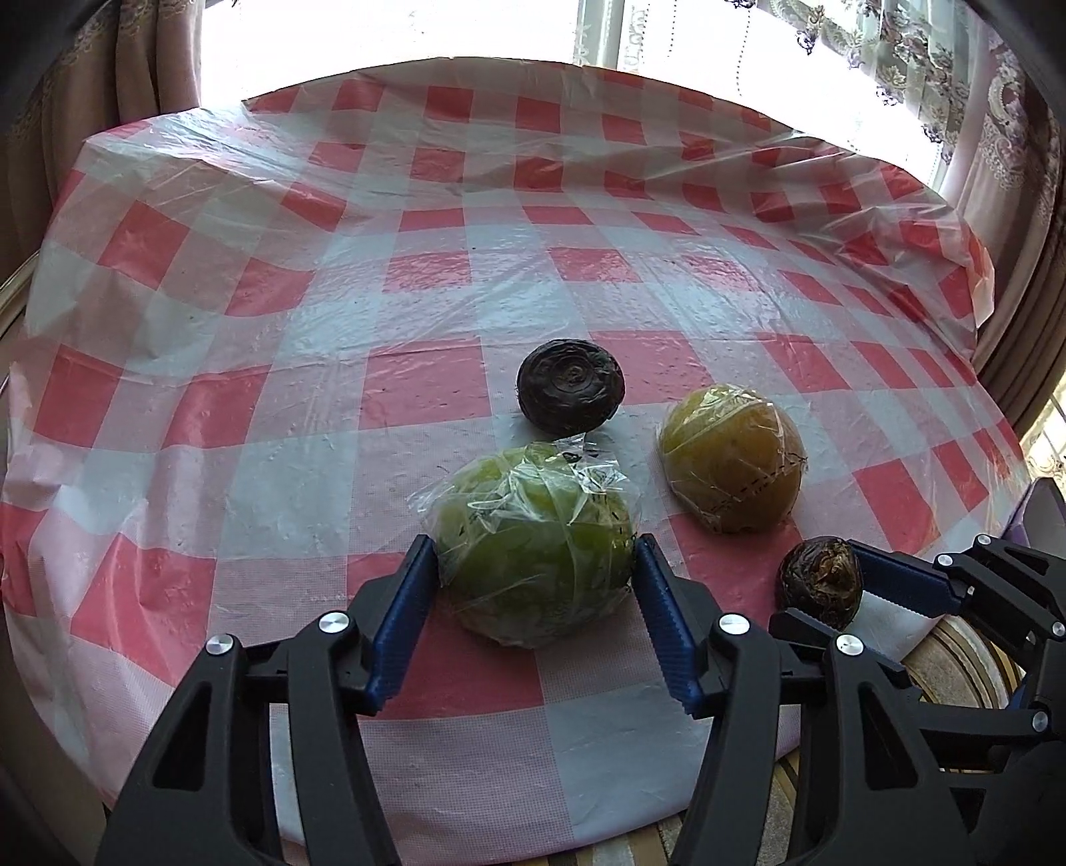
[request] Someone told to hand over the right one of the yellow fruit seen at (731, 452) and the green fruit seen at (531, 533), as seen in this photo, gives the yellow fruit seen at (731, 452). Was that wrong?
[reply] No.
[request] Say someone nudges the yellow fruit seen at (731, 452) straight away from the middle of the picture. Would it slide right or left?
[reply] Right.
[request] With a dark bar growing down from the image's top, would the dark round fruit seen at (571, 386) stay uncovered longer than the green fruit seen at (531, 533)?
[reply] No.
